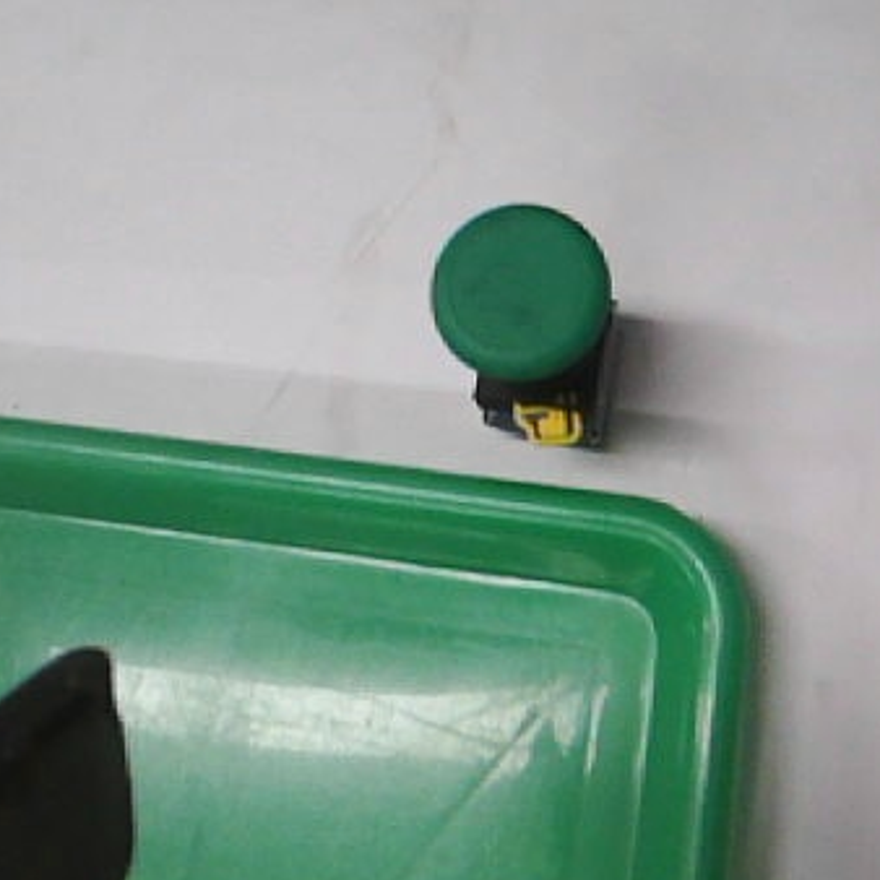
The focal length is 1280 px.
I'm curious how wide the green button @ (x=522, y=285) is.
3.7 centimetres

